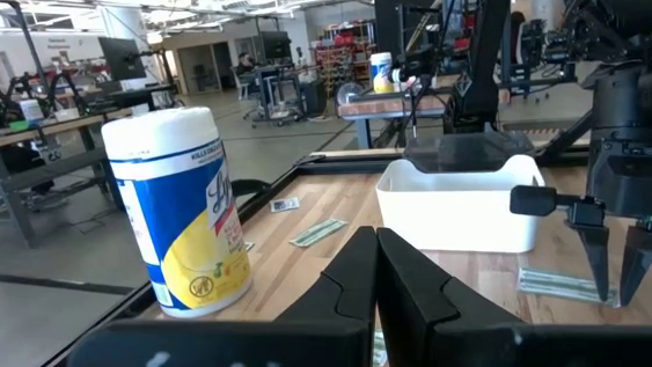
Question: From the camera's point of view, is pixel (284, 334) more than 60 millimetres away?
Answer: no

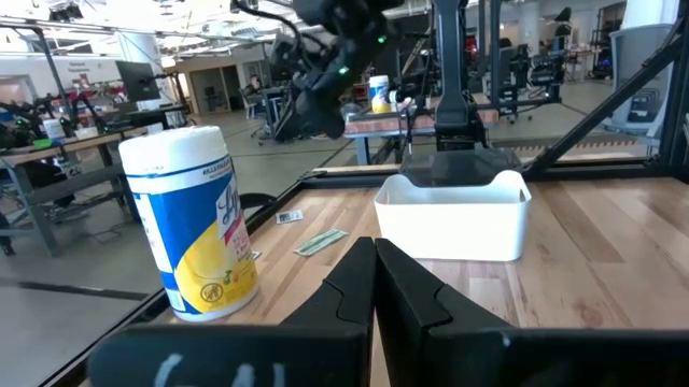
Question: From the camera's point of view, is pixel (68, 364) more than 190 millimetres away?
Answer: yes

